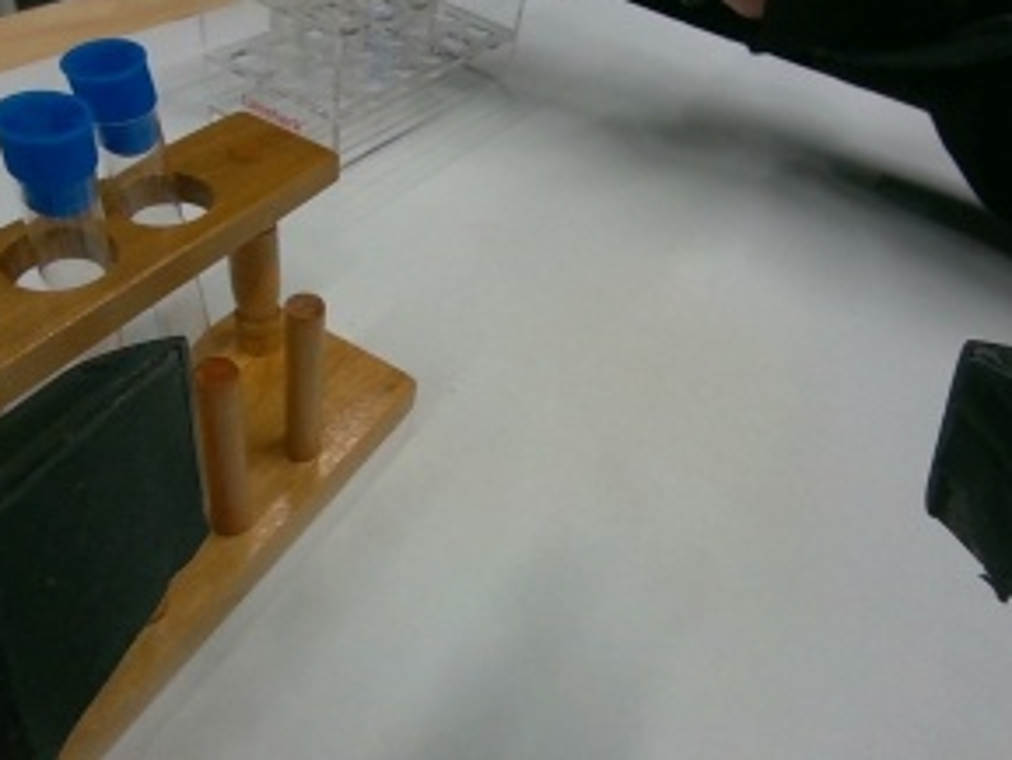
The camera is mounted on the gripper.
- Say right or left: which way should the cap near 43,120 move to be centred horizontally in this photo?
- Right
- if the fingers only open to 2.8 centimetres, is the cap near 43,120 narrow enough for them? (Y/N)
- Y
